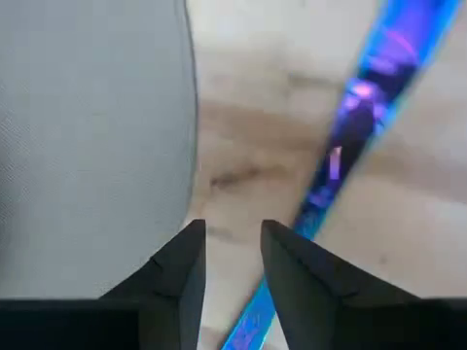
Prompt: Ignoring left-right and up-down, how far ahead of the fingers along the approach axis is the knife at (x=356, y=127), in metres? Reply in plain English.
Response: The knife at (x=356, y=127) lies ahead of the gripper tips, along the gripper axis, by 0.022 m.

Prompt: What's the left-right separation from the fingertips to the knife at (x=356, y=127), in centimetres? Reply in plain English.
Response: The lateral move that lines the hand up with the knife at (x=356, y=127) is 4.7 cm to the right.

